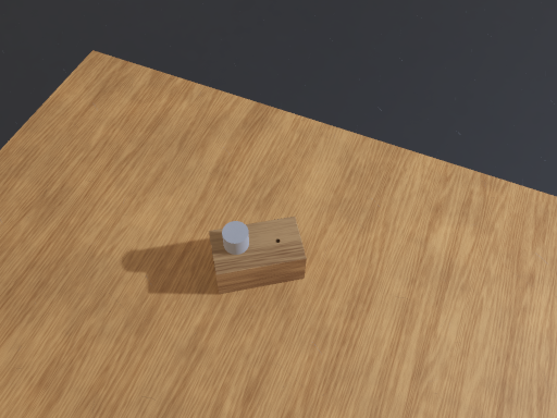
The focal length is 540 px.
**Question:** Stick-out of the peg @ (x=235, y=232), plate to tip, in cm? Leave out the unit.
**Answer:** 2.0

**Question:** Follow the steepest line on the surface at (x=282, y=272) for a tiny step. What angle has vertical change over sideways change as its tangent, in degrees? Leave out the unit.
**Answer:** 90

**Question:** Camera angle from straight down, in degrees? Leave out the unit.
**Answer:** 34

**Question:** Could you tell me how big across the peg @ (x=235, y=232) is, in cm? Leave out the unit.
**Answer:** 2.4

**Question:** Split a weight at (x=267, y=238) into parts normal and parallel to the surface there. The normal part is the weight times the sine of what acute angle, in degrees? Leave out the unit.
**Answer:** 90

